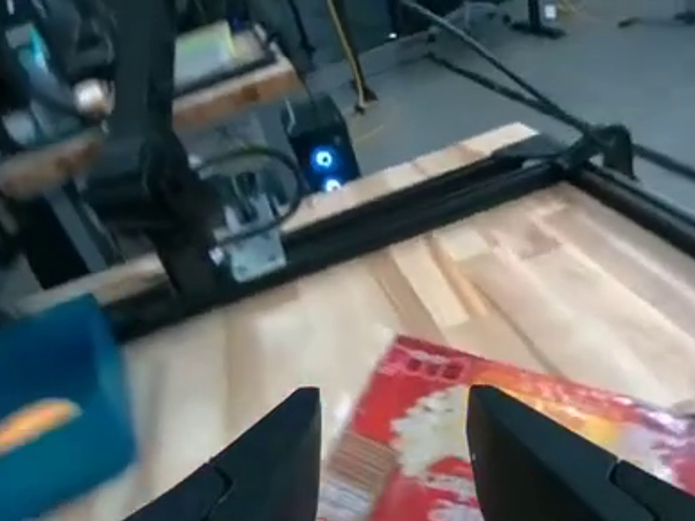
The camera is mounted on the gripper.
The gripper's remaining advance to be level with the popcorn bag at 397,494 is 10.3 cm.
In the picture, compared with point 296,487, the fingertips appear higher.
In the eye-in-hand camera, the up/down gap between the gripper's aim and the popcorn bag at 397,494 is 9.4 cm down.
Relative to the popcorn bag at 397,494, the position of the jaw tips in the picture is higher.
